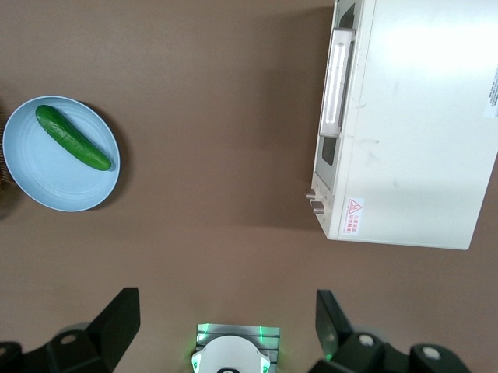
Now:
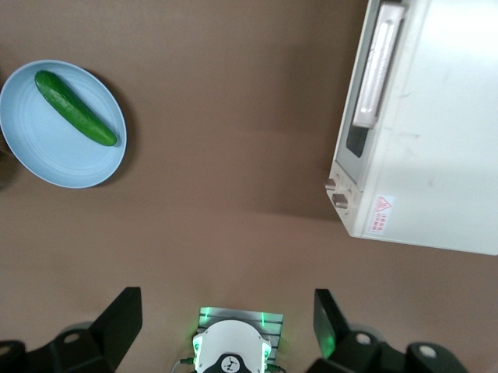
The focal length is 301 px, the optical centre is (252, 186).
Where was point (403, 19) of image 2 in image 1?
[353, 41]
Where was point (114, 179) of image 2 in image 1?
[110, 201]
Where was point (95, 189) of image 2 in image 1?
[92, 213]
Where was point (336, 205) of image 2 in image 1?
[314, 211]
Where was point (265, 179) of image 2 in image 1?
[252, 193]
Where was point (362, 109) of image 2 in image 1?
[327, 121]
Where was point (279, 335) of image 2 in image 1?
[277, 349]
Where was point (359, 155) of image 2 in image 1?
[331, 164]
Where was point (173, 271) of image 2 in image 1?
[170, 289]
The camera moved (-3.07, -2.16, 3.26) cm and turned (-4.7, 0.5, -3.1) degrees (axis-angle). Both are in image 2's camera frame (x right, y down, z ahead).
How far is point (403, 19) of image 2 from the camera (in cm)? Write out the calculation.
In image 1: (353, 41)
Lens distortion: small
Without the rotation = (353, 41) rotated by (4.7, -0.5, 3.1) degrees = (363, 16)
Shift in x = 363 - 403 = -40 px
Pixels from centre = 363 - 252 = 111 px
Depth = (focal length × move right - pixels from centre × move ahead) / shift = (301 × (-3.07) - 111 × 3.26) / (-40) = (-924.07 - 361.86) / (-40) = -1285.93 / (-40) = 32.1 cm
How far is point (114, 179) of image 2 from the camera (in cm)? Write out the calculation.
In image 1: (110, 201)
Lens distortion: small
Without the rotation = (110, 201) rotated by (4.7, -0.5, 3.1) degrees = (107, 169)
Shift in y = 169 - 179 = -10 px
Pixels from centre = 169 - 186 = -17 px
Depth = (focal length × move down - pixels from centre × move ahead) / shift = (301 × (-2.16) - (-17) × 3.26) / (-10) = (-650.16 - (-55.42)) / (-10) = -594.74 / (-10) = 59.5 cm
